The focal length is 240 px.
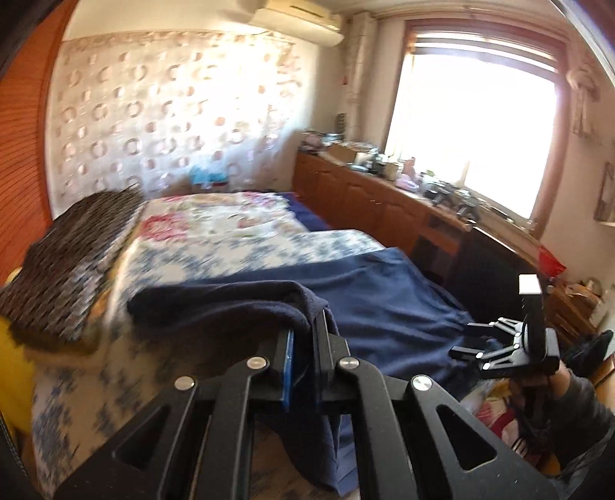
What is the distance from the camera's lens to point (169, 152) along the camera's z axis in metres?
1.574

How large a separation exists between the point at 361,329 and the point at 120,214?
0.386m

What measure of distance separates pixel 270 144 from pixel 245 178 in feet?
1.273

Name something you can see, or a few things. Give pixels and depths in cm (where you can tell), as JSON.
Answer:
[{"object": "flowered bed cover", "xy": [230, 230]}, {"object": "navy fleece garment", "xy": [384, 300], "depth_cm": 34.4}]

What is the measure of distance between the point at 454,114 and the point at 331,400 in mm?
2014

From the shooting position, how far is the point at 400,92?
5.018ft

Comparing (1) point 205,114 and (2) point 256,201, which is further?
(1) point 205,114

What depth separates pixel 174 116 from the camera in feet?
4.690

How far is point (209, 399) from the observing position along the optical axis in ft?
0.200

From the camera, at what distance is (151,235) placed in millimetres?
873

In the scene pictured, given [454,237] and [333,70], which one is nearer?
[454,237]

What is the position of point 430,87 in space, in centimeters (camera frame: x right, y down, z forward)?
(102.9, -138.7, 137.7)

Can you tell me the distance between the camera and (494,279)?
66.5 centimetres

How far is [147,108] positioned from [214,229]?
1317mm

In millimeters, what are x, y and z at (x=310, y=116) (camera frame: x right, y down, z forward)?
(52, -1380, 2062)

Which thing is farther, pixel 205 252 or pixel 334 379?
pixel 205 252

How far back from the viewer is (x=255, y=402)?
6.3cm

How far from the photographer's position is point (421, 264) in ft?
4.817
